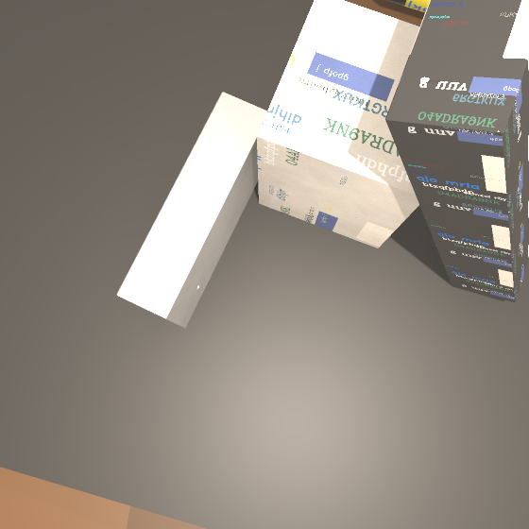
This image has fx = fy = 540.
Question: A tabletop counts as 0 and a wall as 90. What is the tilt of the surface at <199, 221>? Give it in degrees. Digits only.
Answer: 0

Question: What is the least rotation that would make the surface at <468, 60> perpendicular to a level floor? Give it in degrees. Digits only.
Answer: 64

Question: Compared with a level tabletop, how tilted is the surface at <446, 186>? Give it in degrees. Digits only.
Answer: 90

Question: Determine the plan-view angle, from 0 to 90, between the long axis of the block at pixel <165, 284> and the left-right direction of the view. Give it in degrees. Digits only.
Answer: 65

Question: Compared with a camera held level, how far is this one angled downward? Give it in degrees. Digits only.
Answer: 79

